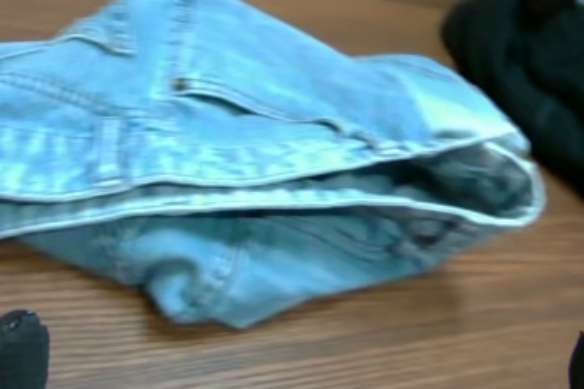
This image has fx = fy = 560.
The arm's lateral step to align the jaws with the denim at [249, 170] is 1.2 inches to the left.
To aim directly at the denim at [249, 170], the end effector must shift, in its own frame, down.
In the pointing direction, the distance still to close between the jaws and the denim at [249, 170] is 6.7 inches.
